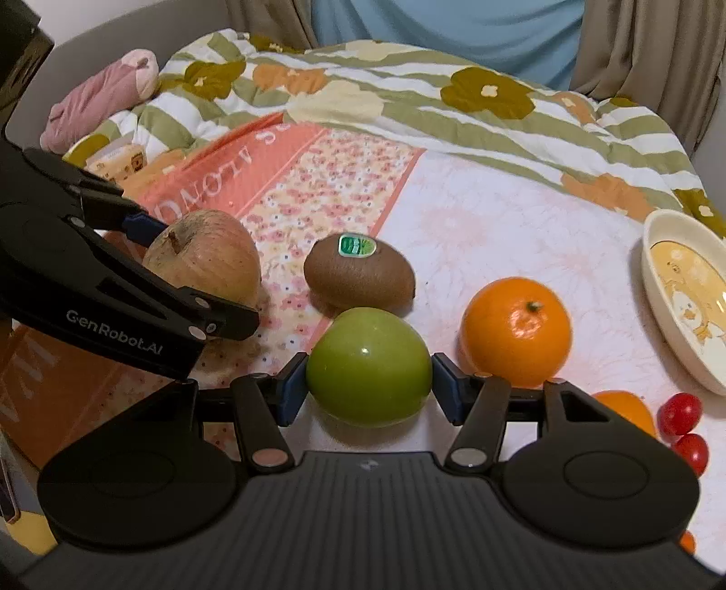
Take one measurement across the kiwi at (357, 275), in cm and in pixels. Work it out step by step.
Physical size ~ 6.3 cm
Opposite edges: (304, 275), (414, 275)
Size in the image = 414 - 304 = 110 px
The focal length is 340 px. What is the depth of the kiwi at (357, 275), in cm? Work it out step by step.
Depth = focal length * physical size / size in the image = 340 * 6.3 / 110 = 19.5 cm
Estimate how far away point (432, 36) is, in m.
1.131
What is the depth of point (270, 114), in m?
0.346
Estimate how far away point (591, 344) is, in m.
0.186
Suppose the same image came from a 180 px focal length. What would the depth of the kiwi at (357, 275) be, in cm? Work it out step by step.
Depth = focal length * physical size / size in the image = 180 * 6.3 / 110 = 10.3 cm
